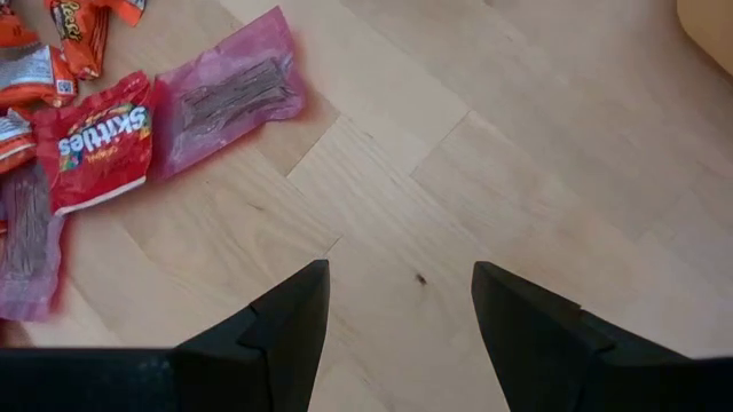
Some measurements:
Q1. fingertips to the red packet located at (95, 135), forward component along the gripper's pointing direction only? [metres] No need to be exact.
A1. 0.13 m.

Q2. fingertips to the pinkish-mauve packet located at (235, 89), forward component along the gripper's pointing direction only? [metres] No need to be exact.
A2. 0.13 m.

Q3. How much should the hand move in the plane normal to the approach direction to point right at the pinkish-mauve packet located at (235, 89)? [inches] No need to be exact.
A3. Left 3 in, then up 2 in.

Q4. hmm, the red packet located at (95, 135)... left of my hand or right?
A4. Left.

